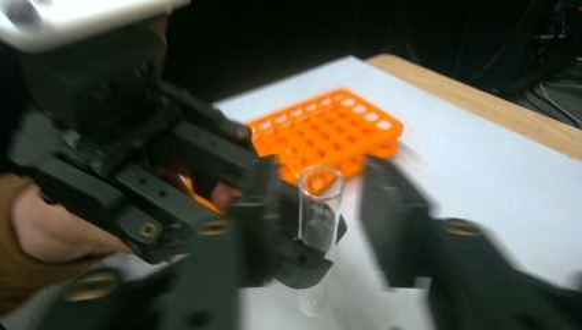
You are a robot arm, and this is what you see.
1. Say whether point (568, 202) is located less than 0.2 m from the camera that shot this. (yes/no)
no
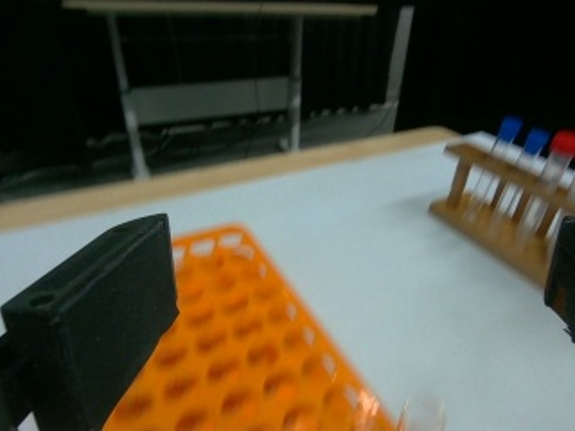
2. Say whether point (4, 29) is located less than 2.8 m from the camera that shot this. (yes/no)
yes
